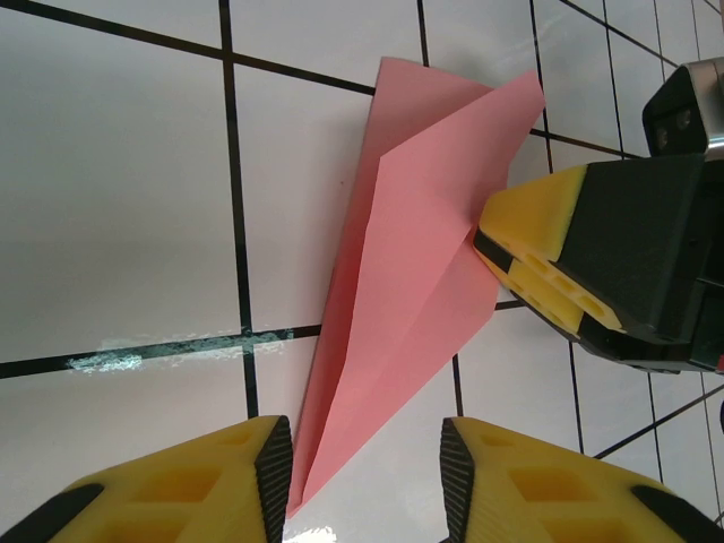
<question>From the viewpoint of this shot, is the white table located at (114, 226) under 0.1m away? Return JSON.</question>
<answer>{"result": false}</answer>
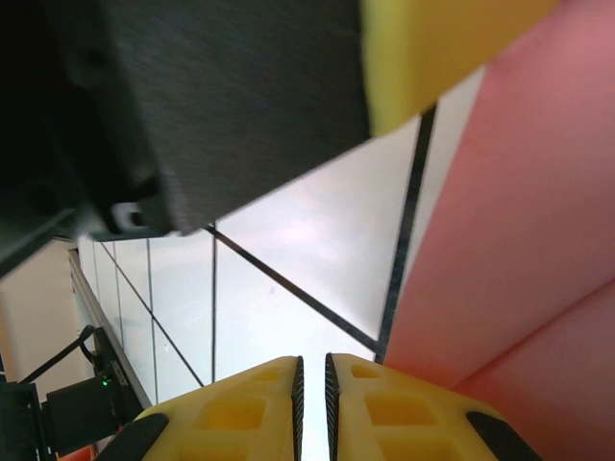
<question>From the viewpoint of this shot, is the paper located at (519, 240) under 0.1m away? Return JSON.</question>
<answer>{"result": true}</answer>
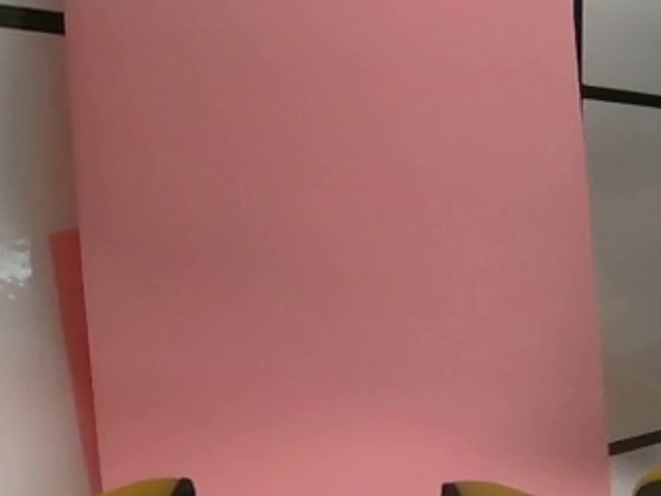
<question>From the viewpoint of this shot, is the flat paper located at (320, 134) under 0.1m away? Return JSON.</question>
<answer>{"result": false}</answer>
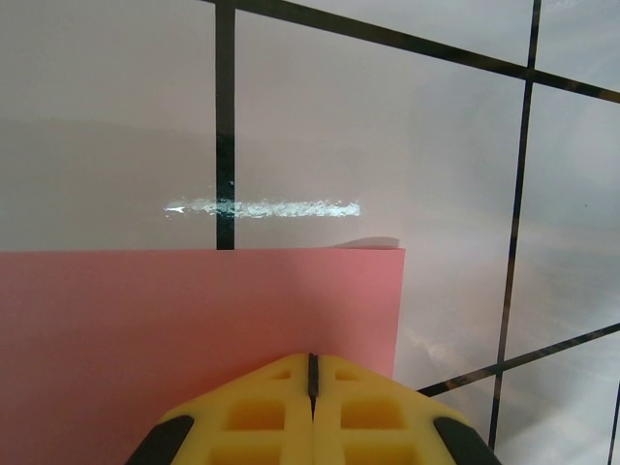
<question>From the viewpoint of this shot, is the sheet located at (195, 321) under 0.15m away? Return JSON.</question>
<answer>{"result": true}</answer>
